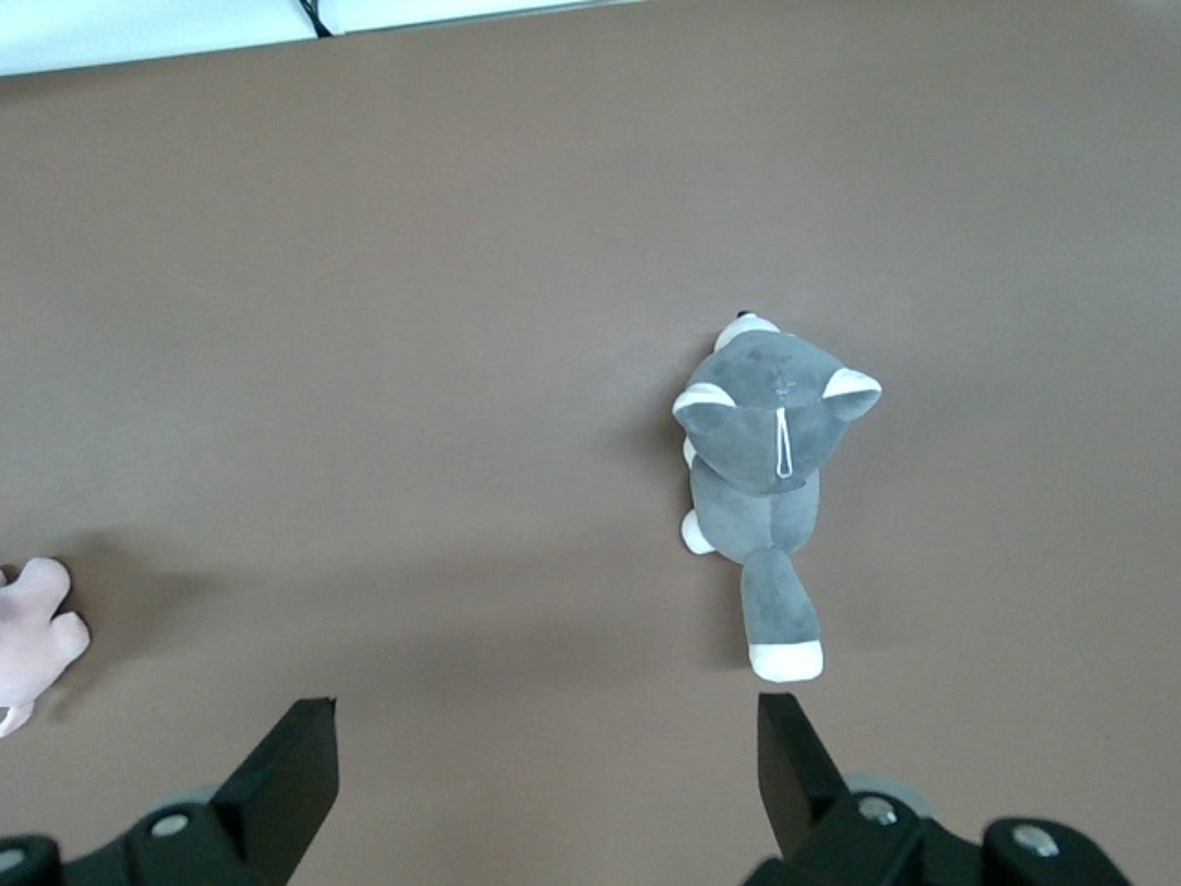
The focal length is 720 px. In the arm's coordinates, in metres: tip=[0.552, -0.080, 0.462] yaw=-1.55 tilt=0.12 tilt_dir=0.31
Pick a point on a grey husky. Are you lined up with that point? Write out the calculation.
Grey husky: at (761, 480)
Going straight down, the gripper lands at: (597, 514)
Error right in the picture ~ 0.118 m
Error up in the picture ~ 0.035 m
Picture right, in the arm's axes = (cos(yaw), sin(yaw)) = (cos(-1.55), sin(-1.55)) = (0.021, -1.000)
Picture up, in the arm's axes = (-sin(yaw), cos(yaw)) = (1.000, 0.021)
Move = error right * picture right + error up * picture up = 0.118 * (0.021, -1.000) + 0.035 * (1.000, 0.021) = (0.037, -0.117) m
Target = tip + move = (0.552, -0.080) + (0.037, -0.117) = (0.589, -0.197) m
Length of the move = sqrt(0.037**2 + (-0.117)**2) = 0.123 m
Lined up (within 0.02 m)? 0.123 >= 0.02, so no
